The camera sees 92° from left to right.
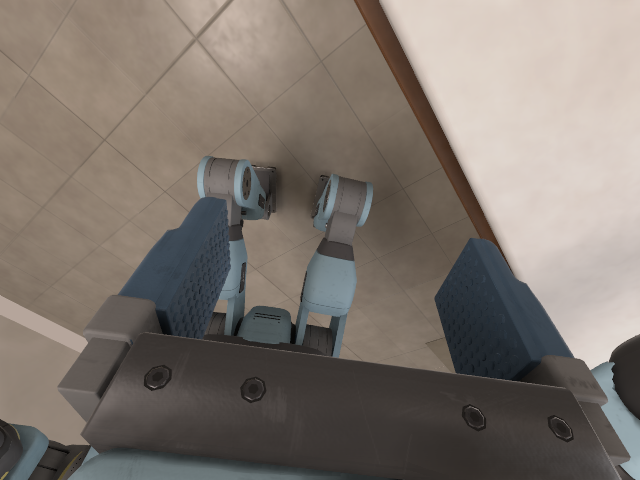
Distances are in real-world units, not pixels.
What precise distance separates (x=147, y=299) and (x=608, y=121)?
593mm

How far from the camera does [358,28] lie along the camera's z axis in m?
0.987

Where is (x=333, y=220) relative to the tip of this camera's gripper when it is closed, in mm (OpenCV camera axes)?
(28, -59, 708)

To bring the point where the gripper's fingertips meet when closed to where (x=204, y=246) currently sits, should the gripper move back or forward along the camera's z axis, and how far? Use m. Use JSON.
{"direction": "back", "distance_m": 0.032}

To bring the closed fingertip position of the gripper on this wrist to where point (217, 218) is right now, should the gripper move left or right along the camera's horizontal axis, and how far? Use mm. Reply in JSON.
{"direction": "left", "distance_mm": 45}

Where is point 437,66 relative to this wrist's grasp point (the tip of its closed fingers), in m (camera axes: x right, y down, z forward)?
(0.142, -0.229, 0.266)

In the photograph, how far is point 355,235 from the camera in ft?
5.002

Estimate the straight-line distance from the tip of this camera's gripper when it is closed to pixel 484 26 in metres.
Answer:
0.399

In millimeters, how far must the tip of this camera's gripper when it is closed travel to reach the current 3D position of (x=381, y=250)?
1479

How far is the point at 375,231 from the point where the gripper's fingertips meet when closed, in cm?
139.6

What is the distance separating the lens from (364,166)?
1.288 metres

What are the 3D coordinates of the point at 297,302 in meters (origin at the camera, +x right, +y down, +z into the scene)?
(-0.137, 0.382, 1.883)

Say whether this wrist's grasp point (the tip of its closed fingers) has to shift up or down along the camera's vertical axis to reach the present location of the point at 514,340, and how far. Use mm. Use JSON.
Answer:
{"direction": "down", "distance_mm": 23}

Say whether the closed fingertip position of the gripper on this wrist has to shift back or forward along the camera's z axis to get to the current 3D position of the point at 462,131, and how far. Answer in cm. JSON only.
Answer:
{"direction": "forward", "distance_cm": 31.7}

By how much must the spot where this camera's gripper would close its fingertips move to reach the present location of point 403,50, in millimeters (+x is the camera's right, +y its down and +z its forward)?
(104, -262, 287)

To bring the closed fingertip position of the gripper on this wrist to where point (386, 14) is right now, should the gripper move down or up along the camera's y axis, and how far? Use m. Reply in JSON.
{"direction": "up", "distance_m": 0.286}

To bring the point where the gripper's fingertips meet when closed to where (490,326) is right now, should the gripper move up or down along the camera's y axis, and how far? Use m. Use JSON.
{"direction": "down", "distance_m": 0.022}

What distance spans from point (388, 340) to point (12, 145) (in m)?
2.220

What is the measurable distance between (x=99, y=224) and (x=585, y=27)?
74.51 inches

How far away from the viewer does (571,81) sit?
39.9cm
